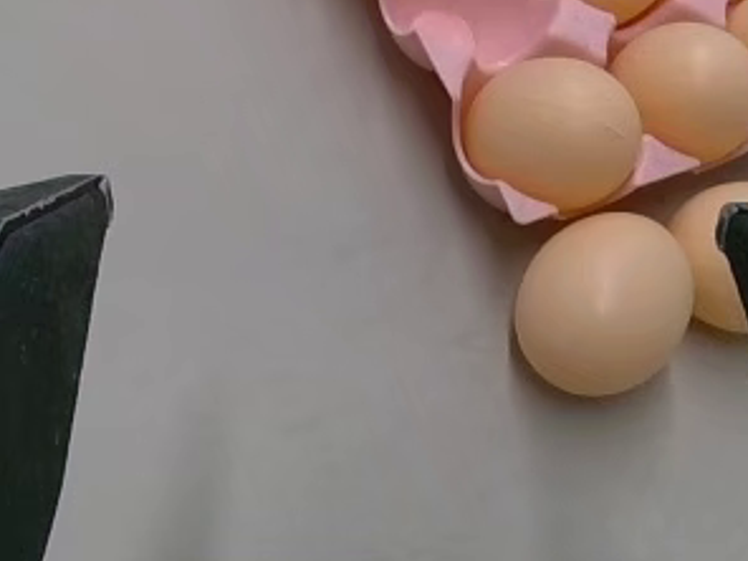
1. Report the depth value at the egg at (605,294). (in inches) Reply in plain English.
The egg at (605,294) is at a depth of 8.6 inches.
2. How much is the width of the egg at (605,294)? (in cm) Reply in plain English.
The egg at (605,294) has a width of 3.6 centimeters.
